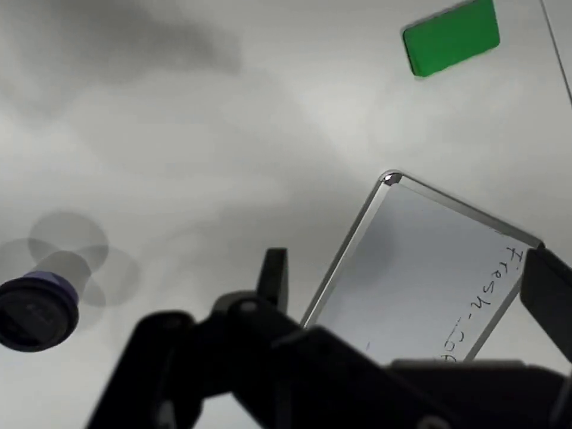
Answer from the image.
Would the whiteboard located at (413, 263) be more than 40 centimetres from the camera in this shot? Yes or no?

yes

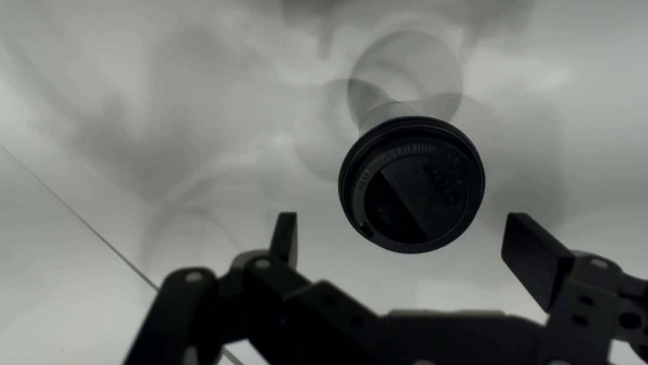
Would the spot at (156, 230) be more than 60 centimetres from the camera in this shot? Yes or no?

no

